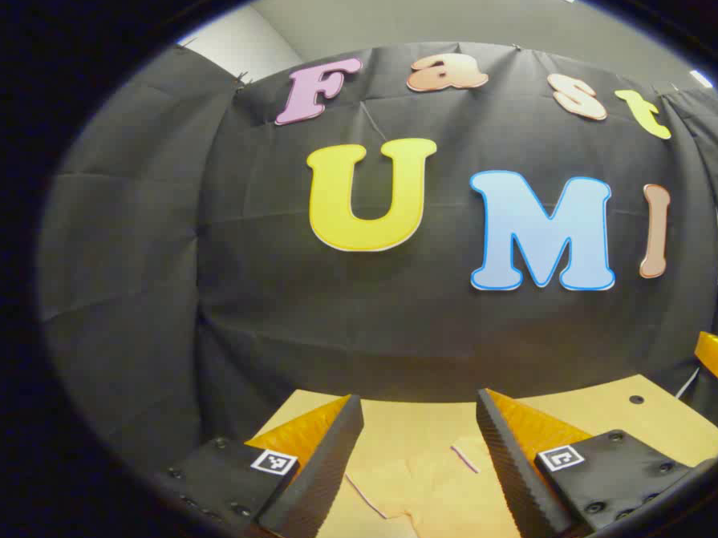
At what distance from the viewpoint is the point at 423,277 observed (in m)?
0.616

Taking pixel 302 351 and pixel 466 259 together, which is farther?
pixel 302 351

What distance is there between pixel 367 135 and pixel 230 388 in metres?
1.069

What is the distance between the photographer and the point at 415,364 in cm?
62.1

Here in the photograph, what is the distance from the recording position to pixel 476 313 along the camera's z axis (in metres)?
0.576

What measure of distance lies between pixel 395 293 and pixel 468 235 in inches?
9.89

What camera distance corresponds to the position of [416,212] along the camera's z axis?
0.625m

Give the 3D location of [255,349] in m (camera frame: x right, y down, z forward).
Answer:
(-0.343, 0.278, 0.739)

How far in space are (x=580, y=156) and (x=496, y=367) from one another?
2.463 feet

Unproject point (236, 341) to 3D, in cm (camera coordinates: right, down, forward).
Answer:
(-42.1, 25.8, 75.7)

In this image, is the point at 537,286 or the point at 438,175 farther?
the point at 438,175

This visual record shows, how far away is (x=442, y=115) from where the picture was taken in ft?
2.063

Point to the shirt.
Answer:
(433,482)

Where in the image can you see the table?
(626, 422)

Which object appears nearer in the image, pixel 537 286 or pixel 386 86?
pixel 537 286

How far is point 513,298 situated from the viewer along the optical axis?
0.542m

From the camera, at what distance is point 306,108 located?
765mm

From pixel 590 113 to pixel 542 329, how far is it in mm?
845

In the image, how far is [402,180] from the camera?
2.105ft
